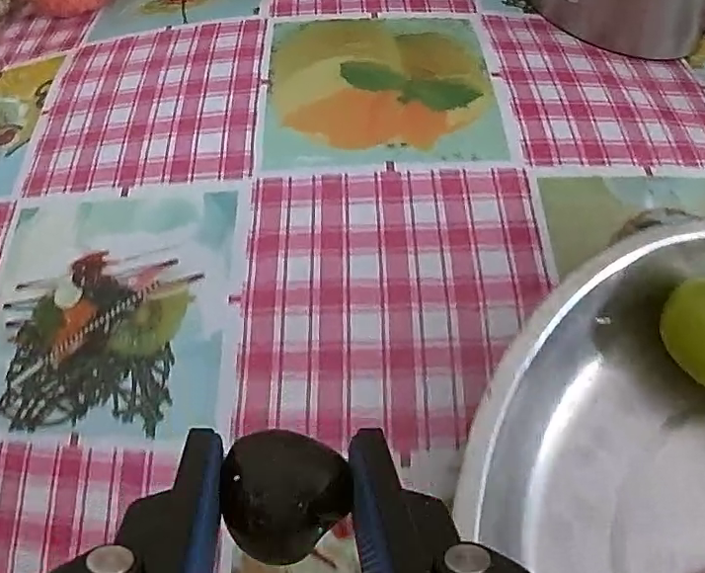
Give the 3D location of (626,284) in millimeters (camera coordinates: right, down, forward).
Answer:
(97, -1, 199)

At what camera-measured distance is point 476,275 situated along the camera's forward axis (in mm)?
231

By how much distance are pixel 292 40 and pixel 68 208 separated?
147mm

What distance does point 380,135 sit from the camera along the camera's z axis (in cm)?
26.7

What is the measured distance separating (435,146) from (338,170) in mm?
45

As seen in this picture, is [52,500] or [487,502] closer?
[487,502]

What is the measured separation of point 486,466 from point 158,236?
165 mm

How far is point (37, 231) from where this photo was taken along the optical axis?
10.01 inches

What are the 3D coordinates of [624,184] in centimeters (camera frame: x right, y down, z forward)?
(12.3, -4.5, 25.0)

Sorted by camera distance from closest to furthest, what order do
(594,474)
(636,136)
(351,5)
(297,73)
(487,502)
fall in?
(487,502) < (594,474) < (636,136) < (297,73) < (351,5)

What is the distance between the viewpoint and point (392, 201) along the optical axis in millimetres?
251

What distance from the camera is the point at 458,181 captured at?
254mm

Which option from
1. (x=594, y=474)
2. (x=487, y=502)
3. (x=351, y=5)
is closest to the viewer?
(x=487, y=502)

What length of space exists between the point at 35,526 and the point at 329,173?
0.187 meters

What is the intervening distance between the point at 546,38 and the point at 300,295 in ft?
0.682

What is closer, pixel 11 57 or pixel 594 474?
pixel 594 474

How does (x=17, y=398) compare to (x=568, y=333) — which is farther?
(x=17, y=398)

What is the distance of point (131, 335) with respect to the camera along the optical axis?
0.736 ft

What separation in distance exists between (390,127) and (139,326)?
0.461 ft

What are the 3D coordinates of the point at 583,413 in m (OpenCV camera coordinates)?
(0.081, 0.044, 0.198)

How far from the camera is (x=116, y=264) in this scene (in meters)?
0.243

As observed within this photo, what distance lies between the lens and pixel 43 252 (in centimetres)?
24.8

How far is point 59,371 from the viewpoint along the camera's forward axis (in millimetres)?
218
